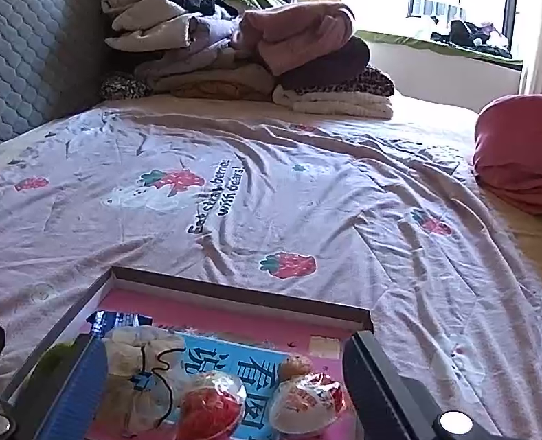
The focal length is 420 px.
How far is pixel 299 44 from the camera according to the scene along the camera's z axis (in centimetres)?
122.4

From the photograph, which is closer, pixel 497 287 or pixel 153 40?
pixel 497 287

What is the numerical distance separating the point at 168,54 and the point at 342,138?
0.69 meters

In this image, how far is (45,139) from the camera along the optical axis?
0.87m

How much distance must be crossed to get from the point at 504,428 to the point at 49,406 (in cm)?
40.5

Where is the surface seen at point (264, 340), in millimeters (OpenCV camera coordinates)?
(-6, 125, 428)

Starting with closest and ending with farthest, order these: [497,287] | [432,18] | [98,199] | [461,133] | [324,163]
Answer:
[497,287]
[98,199]
[324,163]
[461,133]
[432,18]

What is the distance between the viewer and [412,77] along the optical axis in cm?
270.8

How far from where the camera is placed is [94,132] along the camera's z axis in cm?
92.2

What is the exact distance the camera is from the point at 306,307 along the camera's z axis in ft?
1.49

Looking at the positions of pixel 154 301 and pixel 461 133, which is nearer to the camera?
pixel 154 301

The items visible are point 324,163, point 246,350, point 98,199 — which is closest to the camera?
point 246,350

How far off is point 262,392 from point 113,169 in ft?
1.82

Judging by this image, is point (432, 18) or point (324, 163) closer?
point (324, 163)

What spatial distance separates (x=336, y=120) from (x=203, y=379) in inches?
39.39

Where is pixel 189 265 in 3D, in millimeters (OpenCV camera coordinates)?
(-106, 59, 538)

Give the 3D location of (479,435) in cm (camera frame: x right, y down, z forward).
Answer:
(4.5, 4.5, 7.3)

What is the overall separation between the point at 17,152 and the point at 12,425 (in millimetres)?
919

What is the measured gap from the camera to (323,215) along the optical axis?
2.207 feet

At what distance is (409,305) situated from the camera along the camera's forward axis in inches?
19.58

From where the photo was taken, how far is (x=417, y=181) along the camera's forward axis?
31.87 inches

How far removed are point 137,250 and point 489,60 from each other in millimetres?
2893

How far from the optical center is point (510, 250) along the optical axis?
23.32 inches
